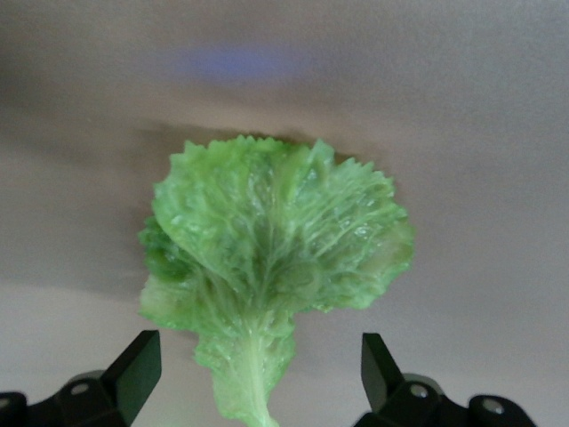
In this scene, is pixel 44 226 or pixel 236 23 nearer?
pixel 236 23

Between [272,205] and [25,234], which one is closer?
[272,205]

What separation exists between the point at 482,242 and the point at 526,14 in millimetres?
98

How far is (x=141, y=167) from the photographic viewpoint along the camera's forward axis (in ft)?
0.440

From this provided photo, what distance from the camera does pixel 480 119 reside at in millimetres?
127

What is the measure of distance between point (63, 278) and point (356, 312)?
15.5 cm

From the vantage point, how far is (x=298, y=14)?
10.4cm

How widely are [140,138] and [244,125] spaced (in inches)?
1.53

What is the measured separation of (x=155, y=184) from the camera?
109mm

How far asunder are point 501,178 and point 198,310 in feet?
0.475

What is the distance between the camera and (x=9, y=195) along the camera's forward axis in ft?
0.458

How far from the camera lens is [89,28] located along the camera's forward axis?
4.11 inches

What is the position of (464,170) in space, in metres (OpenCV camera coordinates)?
(0.073, -0.018, 0.140)

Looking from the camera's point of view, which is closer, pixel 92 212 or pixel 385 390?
pixel 385 390

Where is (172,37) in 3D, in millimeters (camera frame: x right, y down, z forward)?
(-36, -55, 107)

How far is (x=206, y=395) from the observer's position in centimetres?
25.0

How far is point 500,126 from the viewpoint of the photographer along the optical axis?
5.08 inches

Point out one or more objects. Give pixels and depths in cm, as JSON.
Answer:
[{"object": "lettuce leaf", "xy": [272, 262], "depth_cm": 14.0}]
